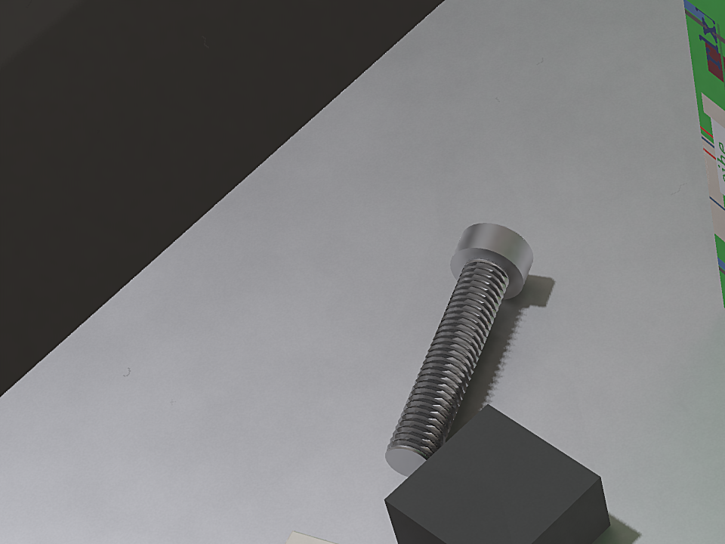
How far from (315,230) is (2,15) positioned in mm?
316

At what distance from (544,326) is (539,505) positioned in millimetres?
92

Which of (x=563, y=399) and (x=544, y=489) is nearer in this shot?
(x=544, y=489)

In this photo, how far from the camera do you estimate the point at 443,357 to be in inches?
29.46

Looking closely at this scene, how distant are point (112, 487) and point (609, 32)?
247 mm

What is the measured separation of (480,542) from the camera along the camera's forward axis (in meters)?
0.69

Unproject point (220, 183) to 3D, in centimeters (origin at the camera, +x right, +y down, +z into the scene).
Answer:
(-7.4, -4.5, 124.6)

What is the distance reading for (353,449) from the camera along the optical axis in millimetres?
756

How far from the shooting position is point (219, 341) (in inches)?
31.42

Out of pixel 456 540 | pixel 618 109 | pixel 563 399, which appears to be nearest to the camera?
pixel 456 540

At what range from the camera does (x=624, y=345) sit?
762mm

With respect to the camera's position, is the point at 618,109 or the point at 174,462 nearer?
the point at 174,462

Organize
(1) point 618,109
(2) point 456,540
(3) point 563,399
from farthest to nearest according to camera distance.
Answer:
(1) point 618,109 → (3) point 563,399 → (2) point 456,540

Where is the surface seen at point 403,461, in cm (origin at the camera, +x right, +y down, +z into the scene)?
(1.2, 5.7, 73.2)

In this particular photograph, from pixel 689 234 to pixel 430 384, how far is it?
0.11 metres

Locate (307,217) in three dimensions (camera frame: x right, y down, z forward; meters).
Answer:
(-0.019, -0.019, 0.828)

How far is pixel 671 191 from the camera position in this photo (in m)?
0.80

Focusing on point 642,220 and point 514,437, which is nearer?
point 514,437

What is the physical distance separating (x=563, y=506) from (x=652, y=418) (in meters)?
0.06

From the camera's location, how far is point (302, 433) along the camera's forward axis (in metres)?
0.76

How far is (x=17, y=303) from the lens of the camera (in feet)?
3.84

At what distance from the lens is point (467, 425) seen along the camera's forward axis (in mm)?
722

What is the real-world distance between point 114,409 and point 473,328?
0.12m
